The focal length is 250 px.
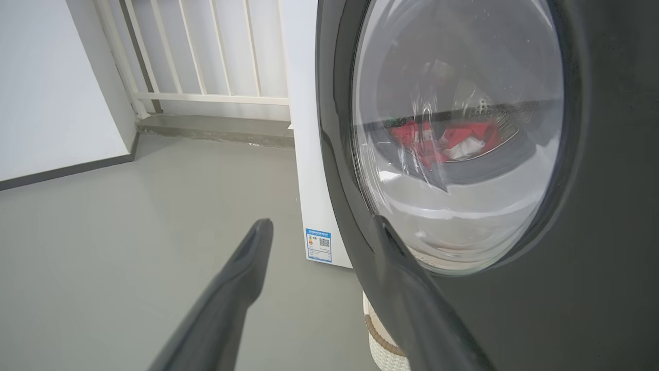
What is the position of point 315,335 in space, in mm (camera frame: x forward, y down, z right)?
(505, 314, -21)

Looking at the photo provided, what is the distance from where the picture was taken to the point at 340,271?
0.640 metres

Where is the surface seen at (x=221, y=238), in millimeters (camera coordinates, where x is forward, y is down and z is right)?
(748, 171, -313)

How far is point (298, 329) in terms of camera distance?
0.517 m

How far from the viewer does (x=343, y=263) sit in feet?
2.036

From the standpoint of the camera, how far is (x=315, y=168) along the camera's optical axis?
49.6 cm

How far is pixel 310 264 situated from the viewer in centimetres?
66.5

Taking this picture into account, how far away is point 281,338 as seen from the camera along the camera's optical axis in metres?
0.502

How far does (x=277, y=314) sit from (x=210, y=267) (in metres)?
0.232

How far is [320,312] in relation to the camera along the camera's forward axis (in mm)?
548

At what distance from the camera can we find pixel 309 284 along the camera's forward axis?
611 millimetres

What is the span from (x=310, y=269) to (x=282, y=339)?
0.179m

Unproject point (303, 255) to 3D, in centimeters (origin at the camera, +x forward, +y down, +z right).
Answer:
(68.9, 20.5, -6.3)

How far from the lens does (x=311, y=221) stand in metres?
0.580
